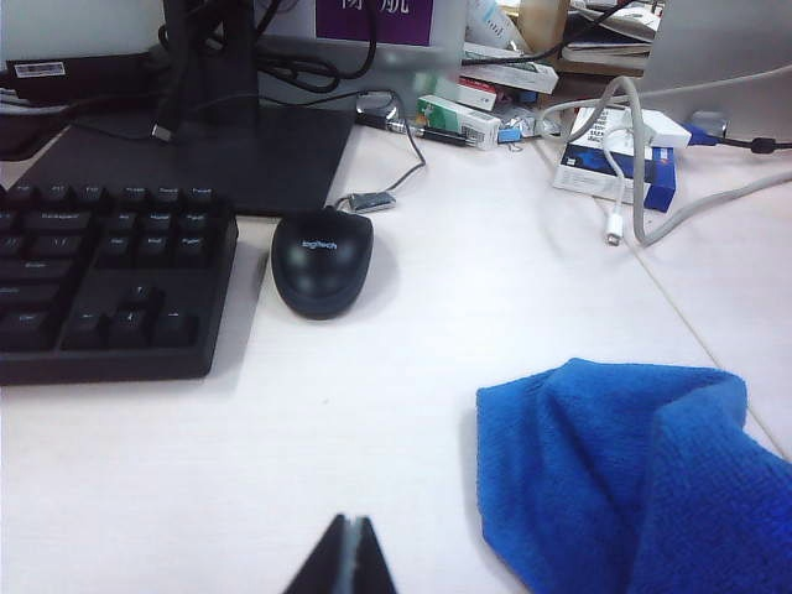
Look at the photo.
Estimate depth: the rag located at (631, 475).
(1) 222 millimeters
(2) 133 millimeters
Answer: 1
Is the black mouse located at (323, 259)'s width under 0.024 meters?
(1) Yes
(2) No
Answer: 2
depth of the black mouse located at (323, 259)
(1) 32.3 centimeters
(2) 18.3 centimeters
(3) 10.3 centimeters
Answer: 1
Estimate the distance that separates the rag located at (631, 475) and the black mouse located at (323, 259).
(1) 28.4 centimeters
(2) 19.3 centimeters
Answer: 2
